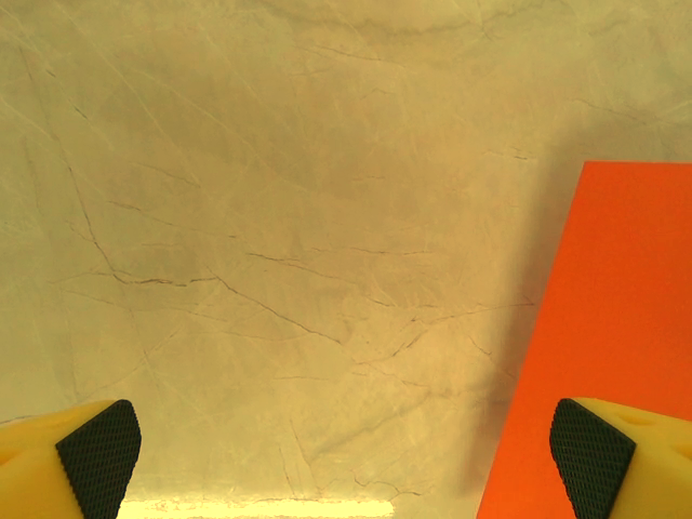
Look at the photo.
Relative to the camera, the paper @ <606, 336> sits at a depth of 183 mm.
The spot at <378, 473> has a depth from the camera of 191 mm.
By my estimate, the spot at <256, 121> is 176 mm from the camera.
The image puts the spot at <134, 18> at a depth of 159 mm.
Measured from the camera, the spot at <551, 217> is 240 mm away.
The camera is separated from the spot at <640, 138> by 274 mm.
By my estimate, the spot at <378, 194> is 197 mm from the camera.
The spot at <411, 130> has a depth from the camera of 205 mm.
